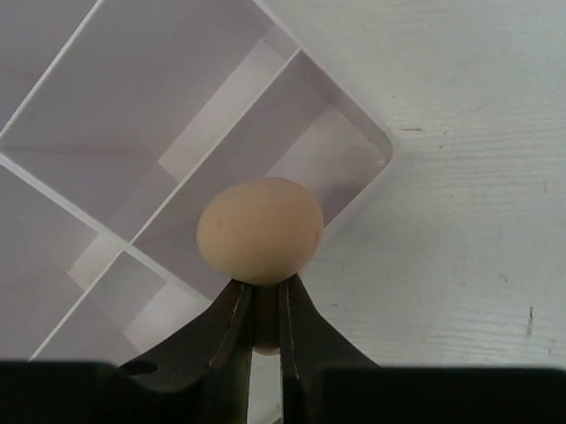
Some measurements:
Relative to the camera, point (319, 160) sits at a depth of 246 millimetres.
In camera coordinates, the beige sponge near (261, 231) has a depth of 134 millimetres.
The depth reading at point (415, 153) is 237 millimetres.
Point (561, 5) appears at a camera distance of 217 millimetres.
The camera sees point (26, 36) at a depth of 185 millimetres.
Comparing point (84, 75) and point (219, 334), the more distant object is point (84, 75).
